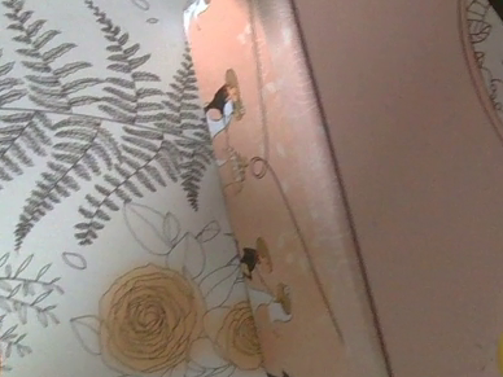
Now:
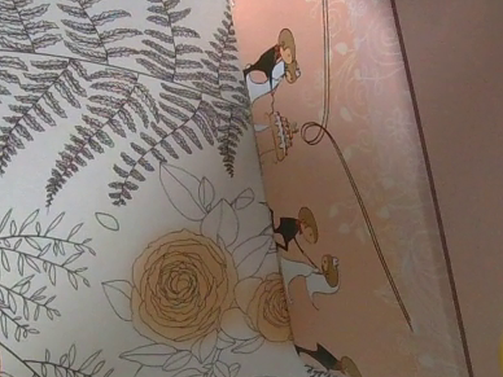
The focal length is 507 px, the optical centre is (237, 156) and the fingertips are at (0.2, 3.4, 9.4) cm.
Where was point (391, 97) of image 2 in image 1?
[308, 133]
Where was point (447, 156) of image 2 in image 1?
[366, 186]
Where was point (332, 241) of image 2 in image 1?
[283, 270]
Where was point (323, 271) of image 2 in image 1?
[279, 299]
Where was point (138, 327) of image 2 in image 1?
[107, 360]
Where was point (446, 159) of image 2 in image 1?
[365, 190]
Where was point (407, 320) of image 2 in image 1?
[344, 347]
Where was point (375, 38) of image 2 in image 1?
[290, 78]
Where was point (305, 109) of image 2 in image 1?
[251, 144]
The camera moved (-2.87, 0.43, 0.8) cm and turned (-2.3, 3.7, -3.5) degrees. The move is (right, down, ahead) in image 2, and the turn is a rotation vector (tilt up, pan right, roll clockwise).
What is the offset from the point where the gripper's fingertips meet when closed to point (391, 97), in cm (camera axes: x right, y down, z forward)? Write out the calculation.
Same point in image 1: (308, 133)
Lens distortion: small
Without the rotation = (308, 133) rotated by (2.3, -3.7, 3.5) degrees = (277, 116)
Shift in x = 277 − 391 = -114 px
Pixels from centre = 277 − 237 = 40 px
Depth = (focal length × move right − pixels from centre × move ahead) ÷ shift = (507 × (-2.87) − 40 × 0.8) ÷ (-114) = (-1455.09 − 32) ÷ (-114) = -1487.09 ÷ (-114) = 13.0 cm
Right of the camera = (x − centre x) × depth ÷ focal length = (391 − 237) × 13.0 ÷ 507 = 3.9 cm
Down from the camera = (y − centre y) × depth ÷ focal length = (97 − 156) × 13.0 ÷ 507 = -1.5 cm
Offset = (right, down, depth) − fingertips = (3.9, -1.5, 13.0) − (0.2, 3.4, 9.4) = (3.7, -4.9, 3.6) cm
If I closed now, would that point be between the fingertips? no
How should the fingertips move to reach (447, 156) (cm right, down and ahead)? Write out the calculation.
Same point in image 1: (366, 186)
Lens distortion: small
Without the rotation = (366, 186) rotated by (2.3, -3.7, 3.5) degrees = (330, 172)
Shift in x = 330 − 447 = -117 px
Pixels from centre = 330 − 237 = 93 px
Depth = (focal length × move right − pixels from centre × move ahead) ÷ shift = (507 × (-2.87) − 93 × 0.8) ÷ (-117) = (-1455.09 − 74.4) ÷ (-117) = -1529.49 ÷ (-117) = 13.1 cm
Right of the camera = (x − centre x) × depth ÷ focal length = (447 − 237) × 13.1 ÷ 507 = 5.4 cm
Down from the camera = (y − centre y) × depth ÷ focal length = (156 − 156) × 13.1 ÷ 507 = 0.0 cm
Offset = (right, down, depth) − fingertips = (5.4, 0.0, 13.1) − (0.2, 3.4, 9.4) = (5.2, -3.4, 3.7) cm
If I closed now, would that point be between the fingertips? no
